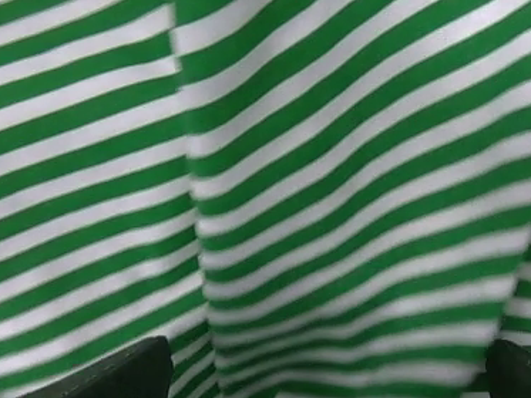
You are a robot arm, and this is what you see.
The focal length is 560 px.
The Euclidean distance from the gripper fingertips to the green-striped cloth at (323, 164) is 51 mm.
